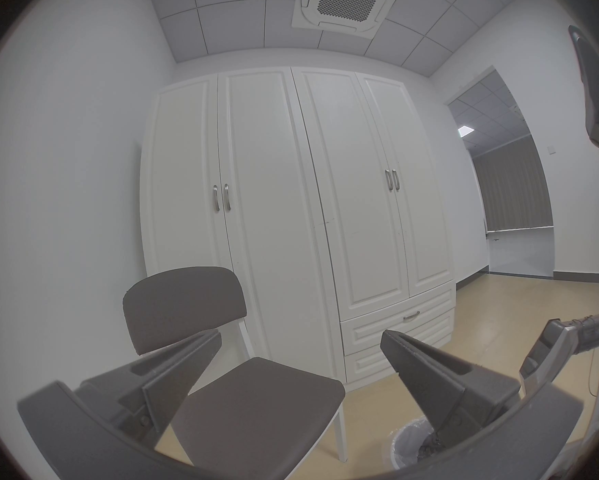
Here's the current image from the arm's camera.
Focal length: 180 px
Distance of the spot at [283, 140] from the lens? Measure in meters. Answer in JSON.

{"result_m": 0.729}

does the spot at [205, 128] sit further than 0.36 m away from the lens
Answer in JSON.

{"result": true}

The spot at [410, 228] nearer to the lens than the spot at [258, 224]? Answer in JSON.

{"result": false}

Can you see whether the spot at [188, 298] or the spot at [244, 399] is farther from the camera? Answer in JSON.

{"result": "spot at [188, 298]"}

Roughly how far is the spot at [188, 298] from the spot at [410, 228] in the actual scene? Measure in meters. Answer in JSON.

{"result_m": 0.992}

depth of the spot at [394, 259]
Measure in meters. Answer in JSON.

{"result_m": 0.789}

